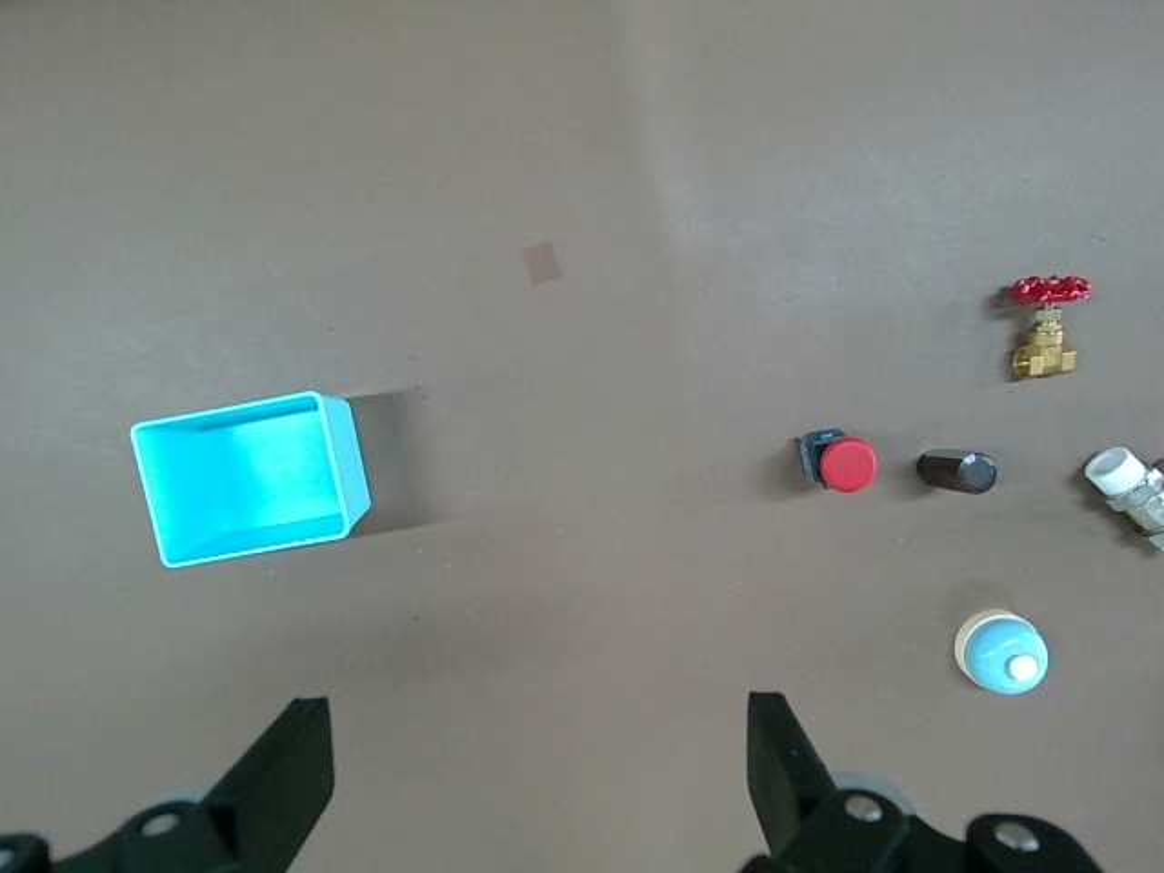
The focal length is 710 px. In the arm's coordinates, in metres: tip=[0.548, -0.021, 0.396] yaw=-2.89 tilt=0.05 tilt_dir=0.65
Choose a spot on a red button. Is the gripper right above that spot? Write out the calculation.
Red button: pixel (850, 459)
Where the gripper would land: (599, 467)
Error right in the image ≈ 0.174 m
Error up in the image ≈ 0.014 m
Image right, in the arm's axes = (cos(yaw), sin(yaw)) = (cos(-2.89), sin(-2.89)) = (-0.969, -0.249)
Image up, in the arm's axes = (-sin(yaw), cos(yaw)) = (0.249, -0.969)
Move = error right × image right + error up × image up = 0.174 × (-0.969, -0.249) + 0.014 × (0.249, -0.969) = (-0.165, -0.057) m
New position = tip + move = (0.548, -0.021) + (-0.165, -0.057) = (0.383, -0.078) m
Distance to move = √((-0.165)² + (-0.057)²) = 0.175 m
Lined up (within 0.02 m)? 0.175 ≥ 0.02, so no
